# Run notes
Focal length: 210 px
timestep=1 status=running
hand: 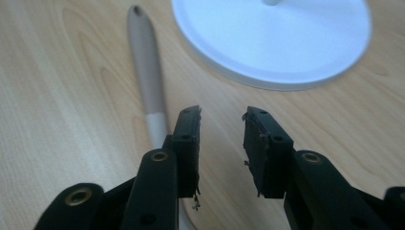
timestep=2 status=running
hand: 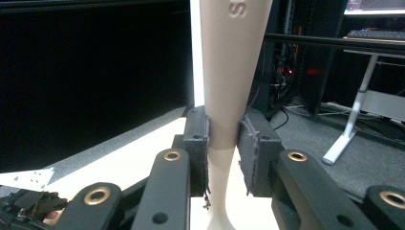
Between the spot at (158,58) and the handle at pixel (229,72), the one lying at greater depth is the spot at (158,58).
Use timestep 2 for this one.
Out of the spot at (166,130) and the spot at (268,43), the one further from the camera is the spot at (268,43).
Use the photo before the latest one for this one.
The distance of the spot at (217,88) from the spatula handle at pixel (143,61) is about 7 cm.
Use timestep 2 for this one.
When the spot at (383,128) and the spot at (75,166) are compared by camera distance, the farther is the spot at (383,128).
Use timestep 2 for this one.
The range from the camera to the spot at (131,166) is 54 cm.
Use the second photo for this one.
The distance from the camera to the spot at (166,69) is 172 cm.
